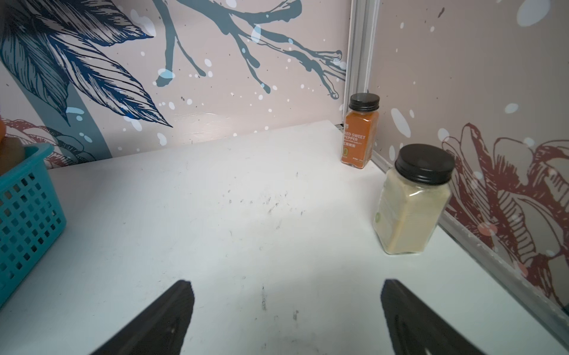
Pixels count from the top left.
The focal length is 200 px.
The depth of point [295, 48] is 0.440 metres.
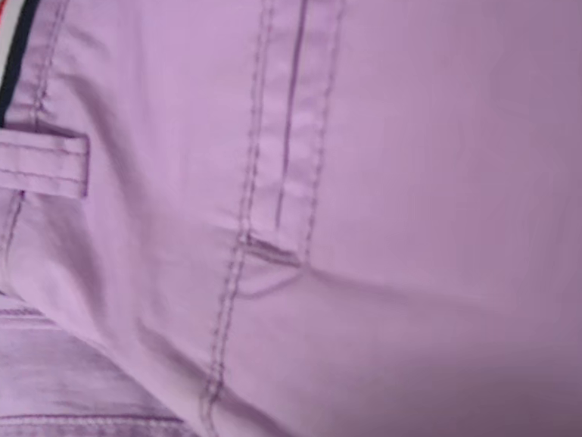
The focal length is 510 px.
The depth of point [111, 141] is 0.111 metres.
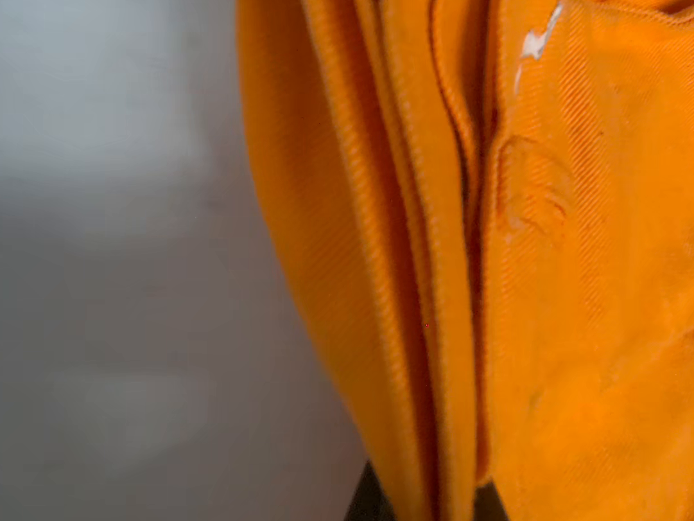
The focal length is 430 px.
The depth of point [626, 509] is 0.129 metres.
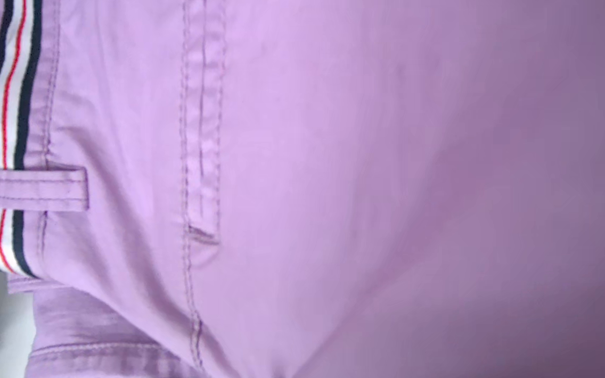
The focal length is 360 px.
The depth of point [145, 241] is 0.107 metres.
